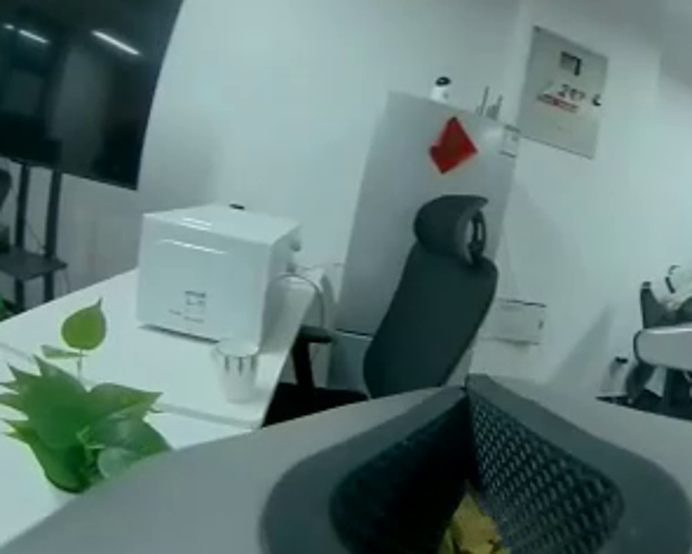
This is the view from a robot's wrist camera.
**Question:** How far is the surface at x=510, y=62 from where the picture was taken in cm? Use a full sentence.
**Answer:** The distance from the camera to the surface at x=510, y=62 comes out to 132 centimeters.

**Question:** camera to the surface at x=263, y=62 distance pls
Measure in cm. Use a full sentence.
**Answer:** The distance from the camera to the surface at x=263, y=62 is 151 centimeters.

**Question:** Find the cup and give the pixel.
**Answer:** x=245, y=365

